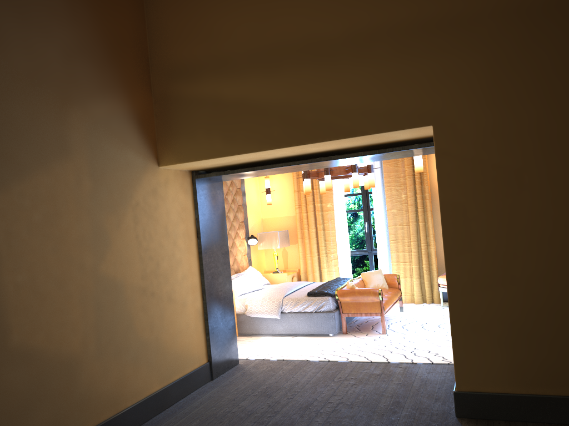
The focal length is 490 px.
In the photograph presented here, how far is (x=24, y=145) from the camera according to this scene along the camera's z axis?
3.28 metres

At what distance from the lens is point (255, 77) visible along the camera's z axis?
4.23 meters

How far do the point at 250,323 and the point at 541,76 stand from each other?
4.83 m

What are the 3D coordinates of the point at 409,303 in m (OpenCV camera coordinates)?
(2.12, 1.36, 8.38)

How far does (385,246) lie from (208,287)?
419cm

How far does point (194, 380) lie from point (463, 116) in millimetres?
3437

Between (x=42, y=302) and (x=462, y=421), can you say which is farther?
(x=462, y=421)

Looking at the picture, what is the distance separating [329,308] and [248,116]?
10.5 ft

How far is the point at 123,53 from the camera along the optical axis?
4.30 metres

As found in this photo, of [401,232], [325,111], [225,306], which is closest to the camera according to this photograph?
[325,111]

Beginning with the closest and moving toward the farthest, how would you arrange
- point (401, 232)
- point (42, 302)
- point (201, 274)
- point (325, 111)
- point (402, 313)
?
point (42, 302)
point (325, 111)
point (201, 274)
point (402, 313)
point (401, 232)

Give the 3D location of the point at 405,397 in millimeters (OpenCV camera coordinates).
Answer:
(1027, 1482, 4187)

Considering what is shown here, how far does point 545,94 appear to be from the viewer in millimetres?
3409

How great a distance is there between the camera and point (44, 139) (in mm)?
3434

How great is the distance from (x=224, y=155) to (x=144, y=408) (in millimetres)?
2265

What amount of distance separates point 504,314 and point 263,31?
9.71 feet

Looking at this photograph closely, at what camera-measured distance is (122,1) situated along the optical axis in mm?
4340

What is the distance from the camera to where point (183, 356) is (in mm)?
4746

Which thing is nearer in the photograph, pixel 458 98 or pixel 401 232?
pixel 458 98

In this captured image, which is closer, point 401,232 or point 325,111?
point 325,111

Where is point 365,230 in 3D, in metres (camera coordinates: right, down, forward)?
(1.49, 0.13, 9.03)

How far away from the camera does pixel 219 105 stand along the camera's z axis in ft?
14.3

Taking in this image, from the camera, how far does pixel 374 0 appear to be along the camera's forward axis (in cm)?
383
